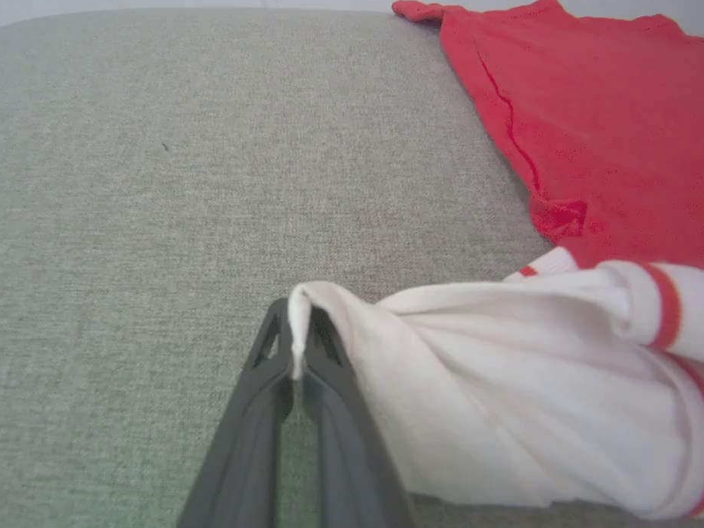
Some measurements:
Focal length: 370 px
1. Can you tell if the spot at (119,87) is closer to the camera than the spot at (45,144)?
no
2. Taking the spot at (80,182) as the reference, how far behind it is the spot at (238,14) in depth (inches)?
about 4.6 in
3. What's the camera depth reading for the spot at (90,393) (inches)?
about 3.8 in
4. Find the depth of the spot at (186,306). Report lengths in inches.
about 4.5 in
